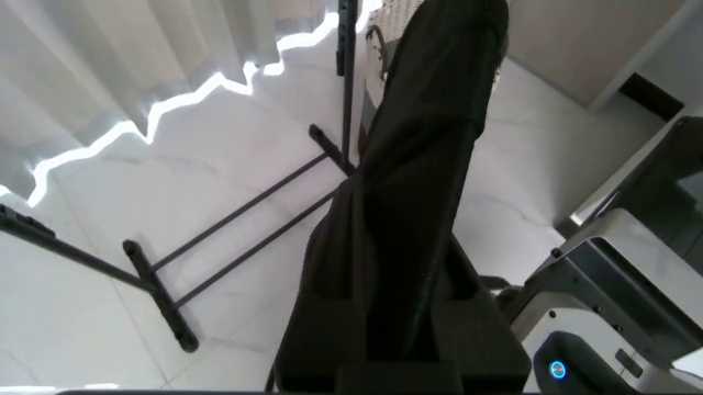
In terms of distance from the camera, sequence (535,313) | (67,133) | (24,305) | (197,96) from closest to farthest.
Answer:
(535,313) → (24,305) → (67,133) → (197,96)

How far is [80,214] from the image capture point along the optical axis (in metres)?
1.128

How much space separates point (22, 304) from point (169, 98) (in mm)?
780

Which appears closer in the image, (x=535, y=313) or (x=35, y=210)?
(x=535, y=313)

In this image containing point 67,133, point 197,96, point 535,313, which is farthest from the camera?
point 197,96

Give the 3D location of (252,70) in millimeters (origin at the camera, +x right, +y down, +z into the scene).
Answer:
(-388, -513, 1418)

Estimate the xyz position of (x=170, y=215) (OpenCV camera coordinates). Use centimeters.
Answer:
(-57.7, 5.3, 114.9)

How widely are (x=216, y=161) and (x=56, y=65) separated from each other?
50.0 centimetres

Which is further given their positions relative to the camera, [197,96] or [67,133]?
[197,96]

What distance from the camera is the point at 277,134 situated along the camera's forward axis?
4.300ft

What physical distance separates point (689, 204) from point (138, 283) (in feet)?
3.568

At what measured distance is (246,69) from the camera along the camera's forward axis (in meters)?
1.389

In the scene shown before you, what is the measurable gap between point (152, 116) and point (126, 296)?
63.4 centimetres

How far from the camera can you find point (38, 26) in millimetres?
877

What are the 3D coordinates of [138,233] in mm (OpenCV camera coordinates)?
(-663, 107, 1118)

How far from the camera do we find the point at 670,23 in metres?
1.135

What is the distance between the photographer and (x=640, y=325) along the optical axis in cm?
36.9

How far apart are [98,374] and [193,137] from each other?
2.548 ft

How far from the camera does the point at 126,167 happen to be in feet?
3.969

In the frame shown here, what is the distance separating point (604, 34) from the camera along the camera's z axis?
1.265 metres

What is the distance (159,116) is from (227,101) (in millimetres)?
249

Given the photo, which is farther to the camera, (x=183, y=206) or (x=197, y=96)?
(x=197, y=96)

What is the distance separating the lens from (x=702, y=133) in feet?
1.424
